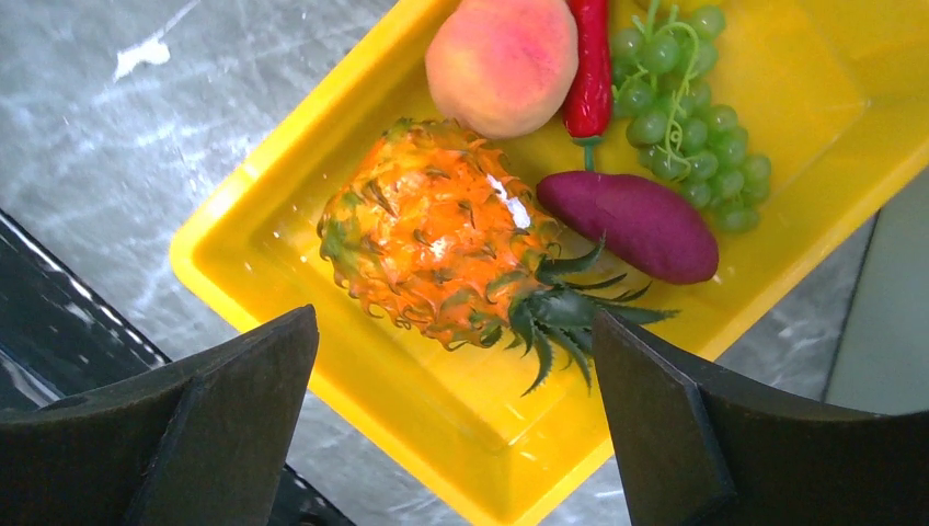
[INFO] distance, fingertips to the red chili near (585,110) (metres): 0.165
[INFO] forward distance from the fingertips along the approach axis to the yellow rectangular tray near (821,73) (metres): 0.201
[INFO] the yellow rectangular tray near (821,73) lateral side relative to the gripper: right
[INFO] sideways move to the orange pineapple near (436,235) (metres; positive means right): -0.009
